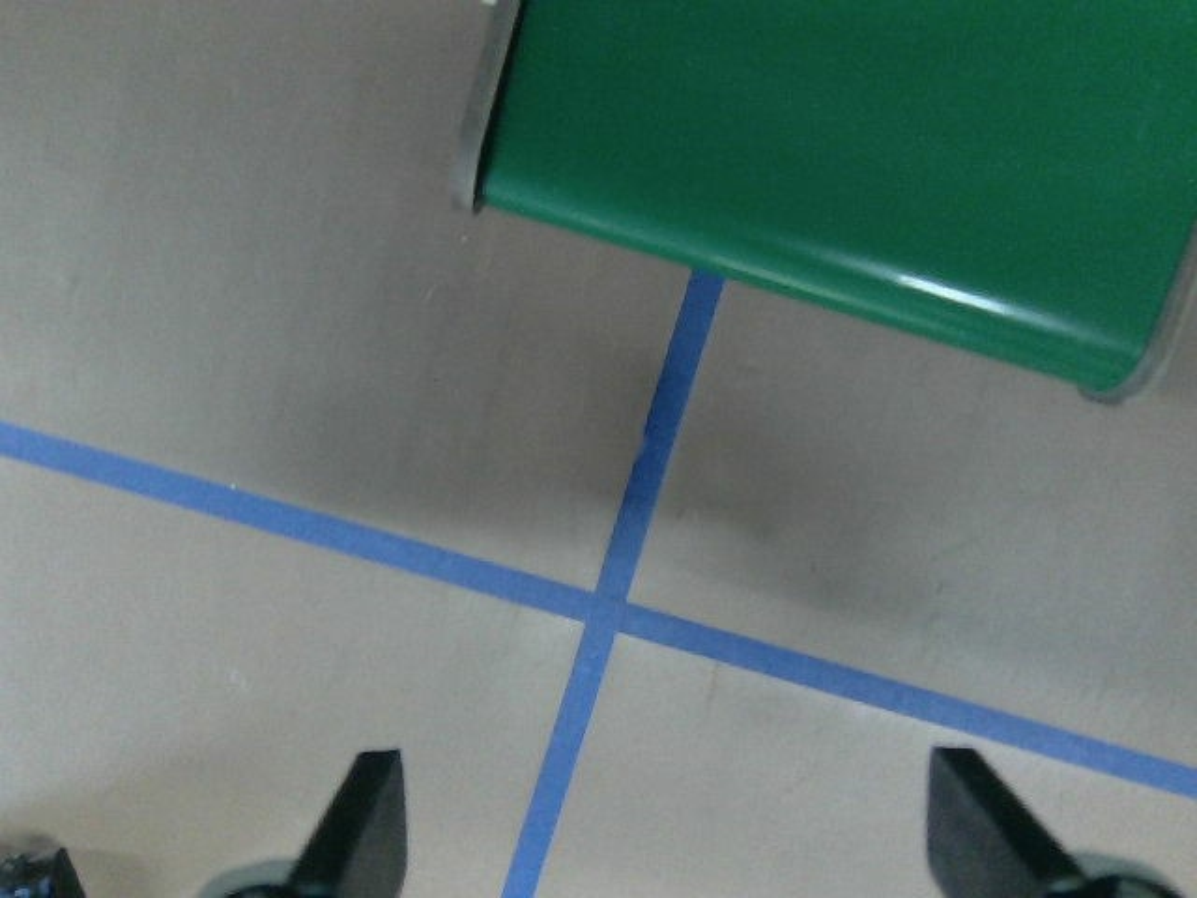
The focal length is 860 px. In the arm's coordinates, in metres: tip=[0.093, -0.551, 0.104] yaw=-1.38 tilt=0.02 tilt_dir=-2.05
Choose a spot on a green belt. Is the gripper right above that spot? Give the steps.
Green belt: at (962, 173)
Where the gripper would land: (638, 597)
Gap right in the image: about 0.066 m
Gap up in the image: about 0.114 m
Image right, in the arm's axes = (cos(yaw), sin(yaw)) = (cos(-1.38), sin(-1.38)) = (0.190, -0.982)
Image up, in the arm's axes = (-sin(yaw), cos(yaw)) = (0.982, 0.190)
Move = gap right * image right + gap up * image up = 0.066 * (0.190, -0.982) + 0.114 * (0.982, 0.190) = (0.124, -0.043) m
Target = tip + move = (0.093, -0.551) + (0.124, -0.043) = (0.217, -0.594) m
Distance to move = sqrt(0.124^2 + (-0.043)^2) = 0.131 m
Lined up (within 0.02 m)? 0.131 >= 0.02, so no
